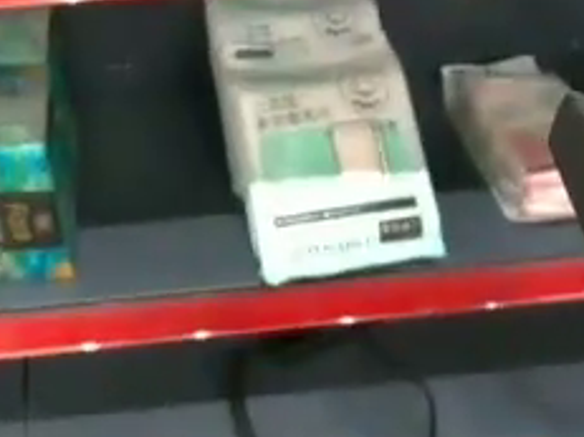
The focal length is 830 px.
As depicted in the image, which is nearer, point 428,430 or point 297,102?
point 297,102

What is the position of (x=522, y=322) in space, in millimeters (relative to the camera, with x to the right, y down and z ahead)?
(305, 138, 1204)

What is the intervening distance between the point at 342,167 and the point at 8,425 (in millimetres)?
555

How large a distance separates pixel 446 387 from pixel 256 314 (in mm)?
459

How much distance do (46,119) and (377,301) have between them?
348 mm

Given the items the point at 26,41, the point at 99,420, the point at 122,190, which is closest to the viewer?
the point at 26,41

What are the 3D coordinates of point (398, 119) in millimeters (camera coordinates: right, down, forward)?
(97, -94, 806)

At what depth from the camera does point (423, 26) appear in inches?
36.89

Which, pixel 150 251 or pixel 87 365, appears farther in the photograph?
pixel 87 365

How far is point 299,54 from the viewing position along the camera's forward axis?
0.808 meters

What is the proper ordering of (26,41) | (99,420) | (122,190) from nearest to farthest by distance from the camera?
(26,41)
(122,190)
(99,420)

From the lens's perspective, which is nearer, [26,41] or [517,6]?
[26,41]

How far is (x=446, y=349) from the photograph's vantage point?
117.2 centimetres

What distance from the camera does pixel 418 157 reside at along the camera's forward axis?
2.640ft

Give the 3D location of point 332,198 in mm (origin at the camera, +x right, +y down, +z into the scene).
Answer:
(34, -19, 776)

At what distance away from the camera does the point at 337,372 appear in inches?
44.65

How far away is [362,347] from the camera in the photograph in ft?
3.802

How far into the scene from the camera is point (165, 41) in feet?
2.951

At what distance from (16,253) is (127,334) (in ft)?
0.406

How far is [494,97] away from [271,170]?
0.278 m

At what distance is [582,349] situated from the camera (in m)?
1.196

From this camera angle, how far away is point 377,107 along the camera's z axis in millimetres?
801

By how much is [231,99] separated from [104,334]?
246 mm
